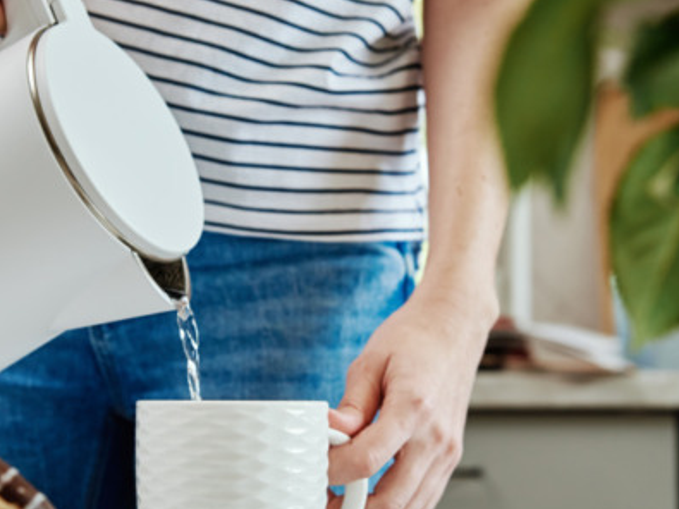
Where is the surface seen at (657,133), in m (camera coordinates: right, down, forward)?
(0.08, -0.03, 0.31)

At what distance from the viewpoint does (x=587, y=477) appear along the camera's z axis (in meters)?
1.60

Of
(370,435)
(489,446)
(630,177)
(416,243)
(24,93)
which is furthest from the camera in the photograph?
(489,446)

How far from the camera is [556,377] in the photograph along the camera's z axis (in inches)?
62.8

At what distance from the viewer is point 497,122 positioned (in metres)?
0.25

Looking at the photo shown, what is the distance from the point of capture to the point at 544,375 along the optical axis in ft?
5.25

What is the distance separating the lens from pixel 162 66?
0.83 m

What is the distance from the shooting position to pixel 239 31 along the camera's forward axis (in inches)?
32.8

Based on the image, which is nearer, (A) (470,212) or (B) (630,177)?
(B) (630,177)

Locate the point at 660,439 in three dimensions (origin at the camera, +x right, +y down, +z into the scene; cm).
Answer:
(44, 25, 162)

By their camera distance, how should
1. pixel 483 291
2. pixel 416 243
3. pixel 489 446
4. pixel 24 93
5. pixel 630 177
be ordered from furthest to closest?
1. pixel 489 446
2. pixel 416 243
3. pixel 483 291
4. pixel 24 93
5. pixel 630 177

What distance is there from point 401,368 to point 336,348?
17 cm

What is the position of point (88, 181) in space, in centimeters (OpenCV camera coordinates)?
(-11, -3, 52)

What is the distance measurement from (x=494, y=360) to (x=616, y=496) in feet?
0.83

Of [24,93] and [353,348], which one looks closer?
[24,93]

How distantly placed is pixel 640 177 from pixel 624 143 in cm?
246

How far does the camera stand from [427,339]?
2.31 ft

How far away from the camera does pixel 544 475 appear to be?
5.23 ft

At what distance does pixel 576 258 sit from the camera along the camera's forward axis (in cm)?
251

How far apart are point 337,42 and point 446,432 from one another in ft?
1.01

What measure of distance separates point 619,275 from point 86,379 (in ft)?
1.91

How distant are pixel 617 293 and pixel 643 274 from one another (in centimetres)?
2
